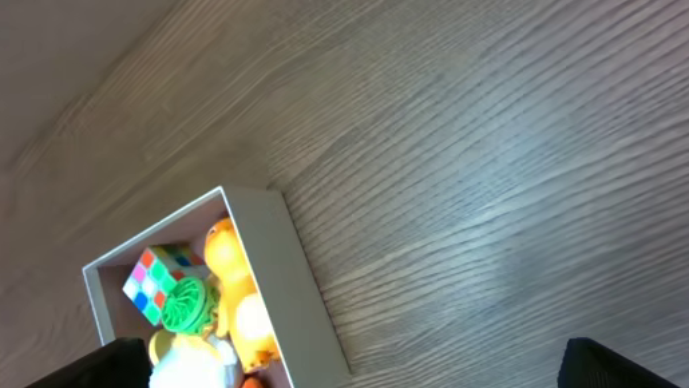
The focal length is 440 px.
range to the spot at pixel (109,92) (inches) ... 22.1
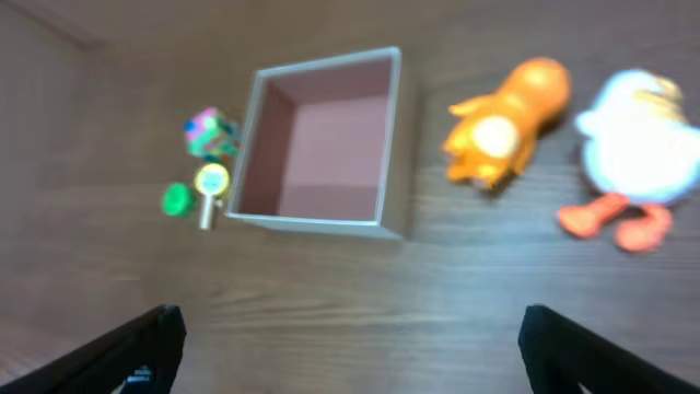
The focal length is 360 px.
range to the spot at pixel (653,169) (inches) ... 10.7
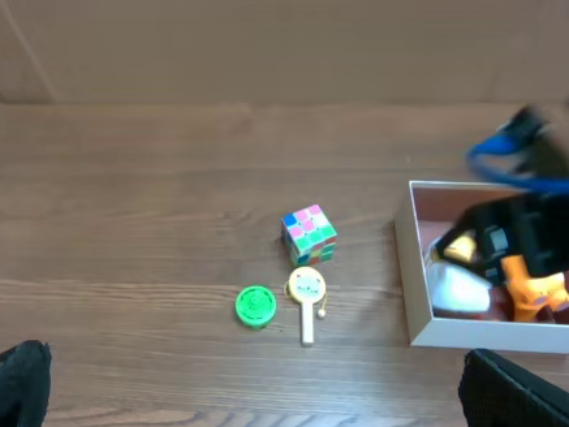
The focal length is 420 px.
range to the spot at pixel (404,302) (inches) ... 22.4
